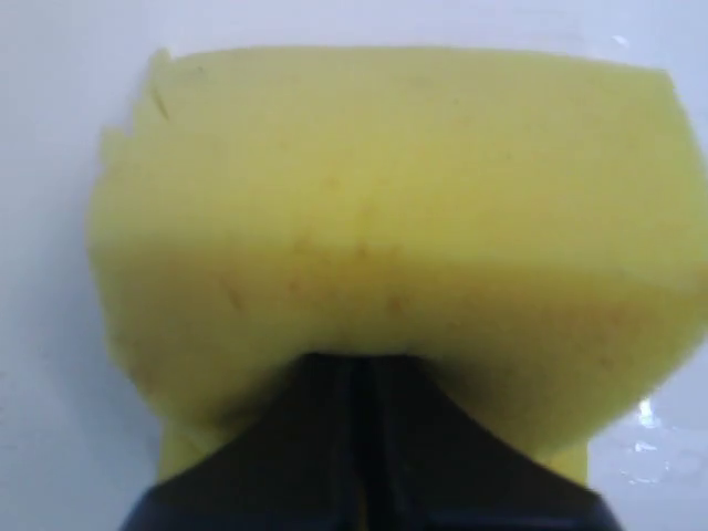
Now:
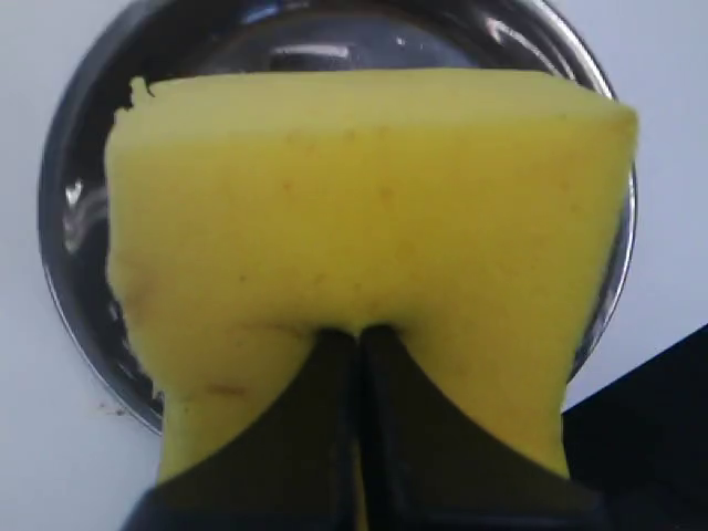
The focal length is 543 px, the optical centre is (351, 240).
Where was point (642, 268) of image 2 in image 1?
out of view
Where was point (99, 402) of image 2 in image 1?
out of view
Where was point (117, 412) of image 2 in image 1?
out of view
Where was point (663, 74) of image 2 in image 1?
out of view
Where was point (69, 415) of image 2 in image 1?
out of view
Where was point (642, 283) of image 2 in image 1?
out of view
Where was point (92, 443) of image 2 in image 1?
out of view
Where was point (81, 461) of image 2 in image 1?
out of view
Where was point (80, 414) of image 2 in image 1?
out of view
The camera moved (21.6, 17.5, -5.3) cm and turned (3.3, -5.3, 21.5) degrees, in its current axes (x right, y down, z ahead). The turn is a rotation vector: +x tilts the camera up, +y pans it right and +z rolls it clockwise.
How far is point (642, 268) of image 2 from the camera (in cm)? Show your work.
Same point in image 1: out of view, so can't triangulate
Depth ≈ 26.1 cm
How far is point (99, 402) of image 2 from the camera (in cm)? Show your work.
Same point in image 1: out of view, so can't triangulate
Depth ≈ 26.6 cm
